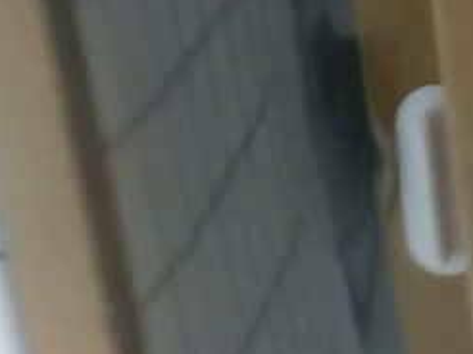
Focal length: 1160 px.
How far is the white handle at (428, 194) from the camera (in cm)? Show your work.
Actual span ≈ 3.8 cm
Opposite edges: (415, 93), (439, 274)
Span in the image = √((439 - 415)² + (274 - 93)²) = 183 px
Depth = focal length × actual span / span in the image = 1160 × 3.8 / 183 = 24.1 cm
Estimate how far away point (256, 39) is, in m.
0.259
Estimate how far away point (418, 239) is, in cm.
24.5
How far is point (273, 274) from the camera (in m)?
0.269
